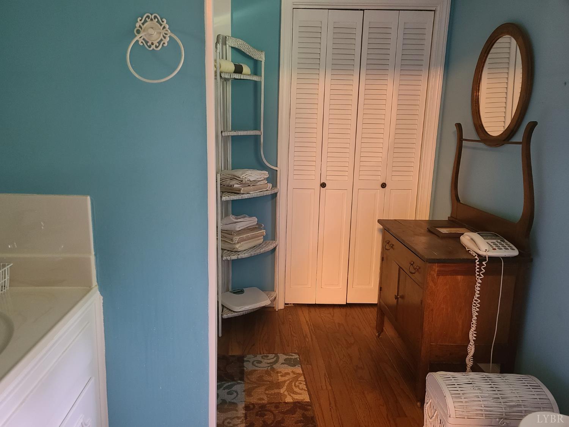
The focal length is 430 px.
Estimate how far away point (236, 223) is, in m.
2.778
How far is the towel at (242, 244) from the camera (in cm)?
284.6
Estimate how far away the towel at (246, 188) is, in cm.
280.0
